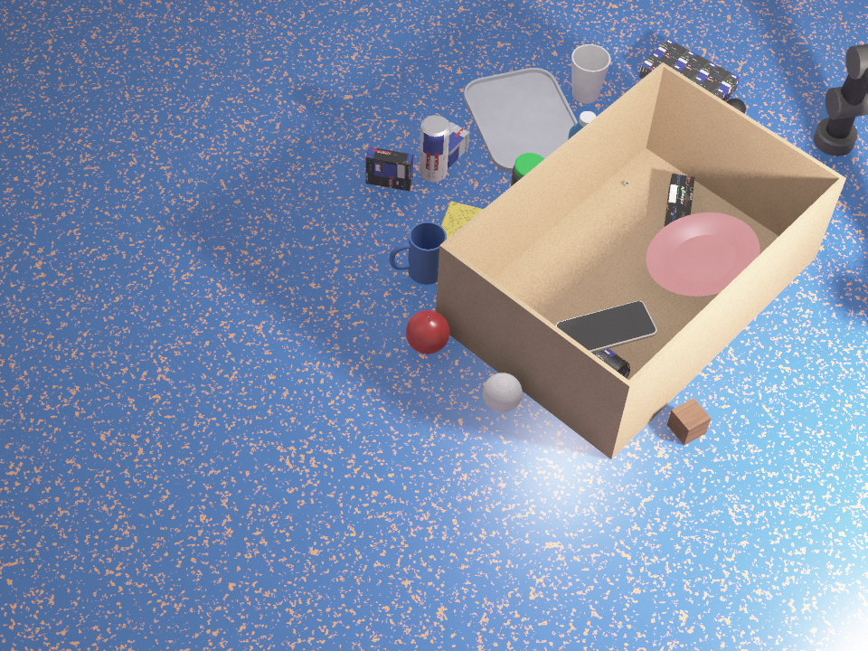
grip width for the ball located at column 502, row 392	0.06 metres
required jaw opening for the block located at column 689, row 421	0.06 metres
